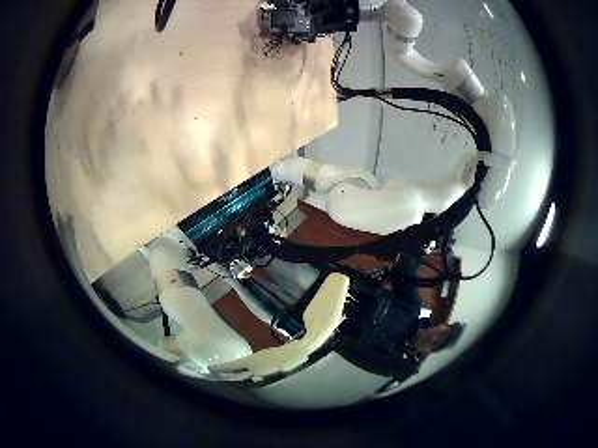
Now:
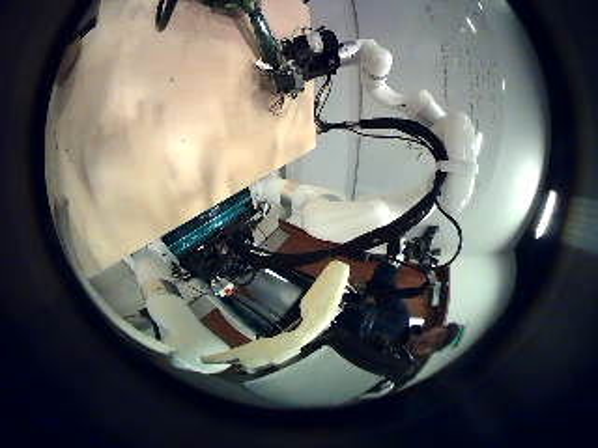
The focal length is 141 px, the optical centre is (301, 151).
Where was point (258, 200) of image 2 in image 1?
[279, 181]
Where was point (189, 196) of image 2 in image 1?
[204, 182]
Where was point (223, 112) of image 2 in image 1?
[237, 87]
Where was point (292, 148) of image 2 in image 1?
[312, 125]
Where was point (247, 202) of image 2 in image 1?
[267, 183]
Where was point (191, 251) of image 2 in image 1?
[209, 235]
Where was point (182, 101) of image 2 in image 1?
[190, 78]
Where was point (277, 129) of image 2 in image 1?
[294, 103]
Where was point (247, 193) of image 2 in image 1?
[267, 173]
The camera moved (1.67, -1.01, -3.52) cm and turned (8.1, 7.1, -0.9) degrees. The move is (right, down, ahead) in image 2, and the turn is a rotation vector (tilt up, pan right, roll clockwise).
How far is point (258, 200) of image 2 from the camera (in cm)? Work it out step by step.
Same point in image 1: (279, 181)
Lens distortion: small
Without the rotation = (279, 181) rotated by (-8.1, -7.1, 0.9) degrees = (259, 203)
Parallax in y = 203 - 200 = 3 px, too small to triangulate
Depth by eye: about 49.2 cm
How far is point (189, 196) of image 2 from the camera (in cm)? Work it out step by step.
Same point in image 1: (204, 182)
Lens distortion: too large to triangulate
Depth by eye: about 26.1 cm
